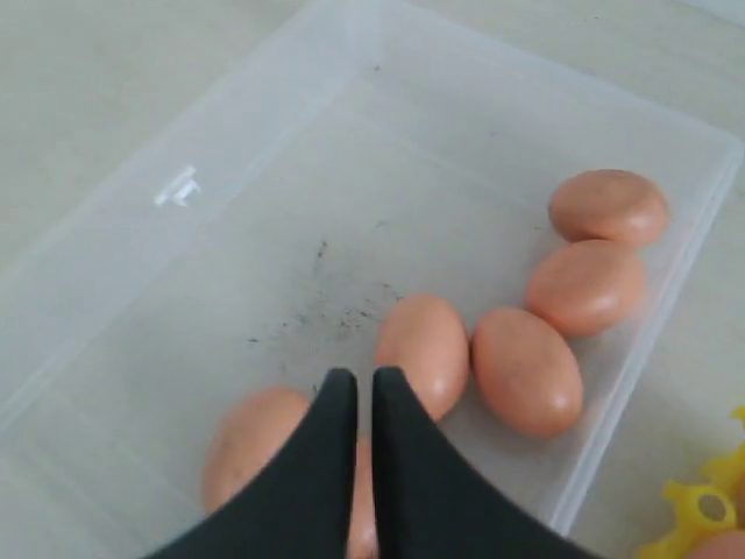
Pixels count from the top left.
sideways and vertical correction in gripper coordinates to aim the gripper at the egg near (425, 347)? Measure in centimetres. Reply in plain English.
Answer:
The sideways and vertical offset from the gripper's axis to the egg near (425, 347) is 2 cm to the right and 5 cm down.
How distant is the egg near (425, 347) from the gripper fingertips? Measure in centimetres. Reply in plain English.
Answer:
The gap between the jaw tips and the egg near (425, 347) is about 13 cm.
